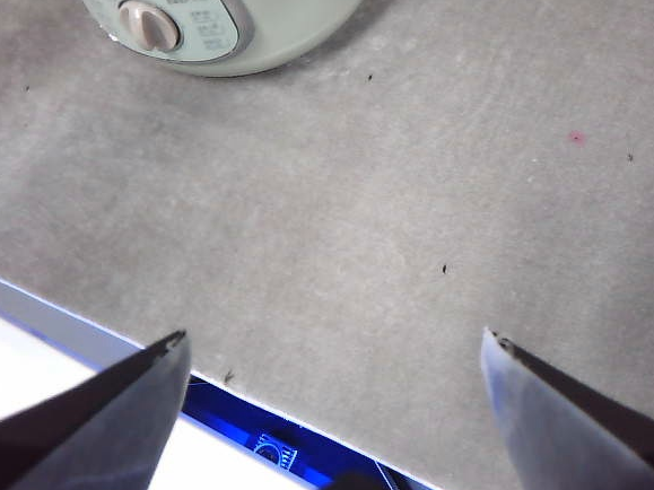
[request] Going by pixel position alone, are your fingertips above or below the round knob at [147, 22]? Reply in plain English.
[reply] The fingertips appear below the round knob at [147, 22] in the image.
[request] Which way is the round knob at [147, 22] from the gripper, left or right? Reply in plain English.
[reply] The round knob at [147, 22] is positioned to the gripper's left.
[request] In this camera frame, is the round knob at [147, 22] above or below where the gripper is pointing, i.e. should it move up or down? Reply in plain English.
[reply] In the wrist camera image, pointing straight at the round knob at [147, 22] requires the gripper to move up.
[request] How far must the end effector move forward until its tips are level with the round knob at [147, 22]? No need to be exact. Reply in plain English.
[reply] Looking down the gripper's axis, the fingertips are behind the round knob at [147, 22] by 24 cm.
